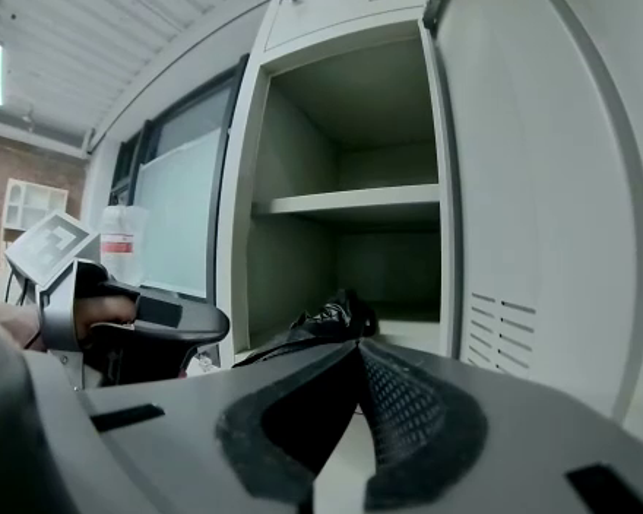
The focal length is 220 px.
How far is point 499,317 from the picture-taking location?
112mm

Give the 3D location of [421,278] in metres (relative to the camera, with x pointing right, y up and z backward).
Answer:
(0.255, -0.060, -0.533)

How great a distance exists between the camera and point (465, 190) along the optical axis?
0.494 feet

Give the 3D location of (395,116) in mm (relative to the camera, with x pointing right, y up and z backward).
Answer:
(146, 294, -384)

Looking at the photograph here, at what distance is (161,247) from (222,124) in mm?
1251

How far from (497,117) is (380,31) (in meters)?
0.222

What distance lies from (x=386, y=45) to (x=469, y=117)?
0.629 ft

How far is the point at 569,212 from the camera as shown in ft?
0.177

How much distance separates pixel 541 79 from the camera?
0.165 feet

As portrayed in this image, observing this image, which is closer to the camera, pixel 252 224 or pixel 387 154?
pixel 252 224

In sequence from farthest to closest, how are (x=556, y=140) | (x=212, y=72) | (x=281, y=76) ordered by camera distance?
(x=212, y=72)
(x=281, y=76)
(x=556, y=140)

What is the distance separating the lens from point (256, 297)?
0.333m

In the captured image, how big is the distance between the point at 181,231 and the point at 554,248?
2.062 metres

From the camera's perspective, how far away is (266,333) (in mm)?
334

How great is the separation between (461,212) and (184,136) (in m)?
2.469

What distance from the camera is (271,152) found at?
344 millimetres

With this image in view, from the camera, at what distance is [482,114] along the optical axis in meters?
0.110

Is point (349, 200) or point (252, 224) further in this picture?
point (252, 224)

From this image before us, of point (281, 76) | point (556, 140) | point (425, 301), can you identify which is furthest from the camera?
point (425, 301)

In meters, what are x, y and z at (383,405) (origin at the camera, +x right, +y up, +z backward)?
(0.025, -0.068, -0.089)

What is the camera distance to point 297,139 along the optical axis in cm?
40.2

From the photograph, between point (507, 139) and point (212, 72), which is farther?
point (212, 72)

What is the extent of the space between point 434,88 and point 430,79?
0.049 ft
